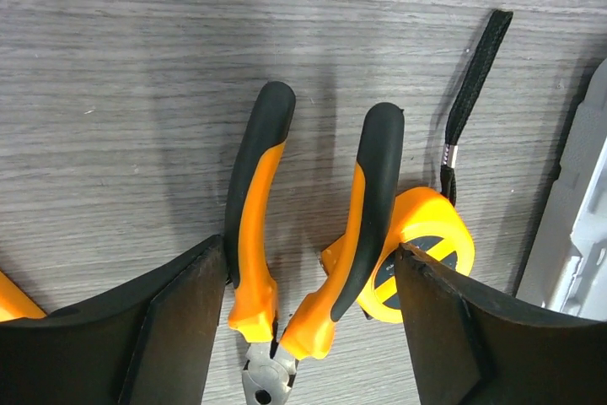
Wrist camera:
<question>Reading the picture upward from its lower edge, which comes last, the black strap near (494,33) or the orange-and-black pliers near (308,337)?</question>
<answer>the black strap</answer>
<question>When pixel columns are numbered from the right, which object has the smaller column index, the orange-and-black pliers near (308,337) or the black strap near (494,33)?</question>
<answer>the black strap</answer>
<question>Which direction, right or left as seen by the camera, moves the orange-and-black pliers near (308,337) horizontally farther from the black strap near (494,33)?</question>
<answer>left</answer>
